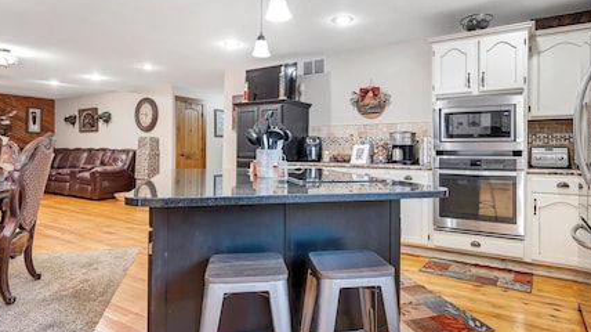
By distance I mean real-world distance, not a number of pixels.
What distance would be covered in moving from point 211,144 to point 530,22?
719 centimetres

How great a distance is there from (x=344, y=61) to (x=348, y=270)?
356 centimetres

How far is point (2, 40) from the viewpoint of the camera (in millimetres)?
4318

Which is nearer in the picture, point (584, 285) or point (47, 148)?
point (584, 285)

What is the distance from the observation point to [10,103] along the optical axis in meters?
8.75

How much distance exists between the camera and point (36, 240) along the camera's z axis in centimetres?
415

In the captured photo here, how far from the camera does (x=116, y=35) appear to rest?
4072 millimetres

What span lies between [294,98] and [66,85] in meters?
5.22

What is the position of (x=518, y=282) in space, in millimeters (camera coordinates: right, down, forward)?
(1675, 871, 2863)

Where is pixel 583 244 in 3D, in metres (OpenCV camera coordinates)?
(1.49, 0.40, 1.96)

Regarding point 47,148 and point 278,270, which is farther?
point 47,148

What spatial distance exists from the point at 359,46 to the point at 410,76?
0.69 m

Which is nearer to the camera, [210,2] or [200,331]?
[200,331]

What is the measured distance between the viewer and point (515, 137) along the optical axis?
3045mm

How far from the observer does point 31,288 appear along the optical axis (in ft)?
8.92

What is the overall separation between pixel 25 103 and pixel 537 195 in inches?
409

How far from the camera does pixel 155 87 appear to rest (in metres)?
7.73

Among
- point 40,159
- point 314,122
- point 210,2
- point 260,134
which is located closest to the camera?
point 260,134

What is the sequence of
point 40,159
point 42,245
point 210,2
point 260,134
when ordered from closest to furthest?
1. point 260,134
2. point 40,159
3. point 210,2
4. point 42,245

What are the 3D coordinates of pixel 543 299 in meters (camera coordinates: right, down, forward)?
(1.66, 0.89, 2.55)

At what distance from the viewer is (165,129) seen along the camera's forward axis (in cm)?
770

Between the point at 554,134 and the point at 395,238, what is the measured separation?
2.43 meters

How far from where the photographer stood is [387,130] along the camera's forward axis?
13.8ft
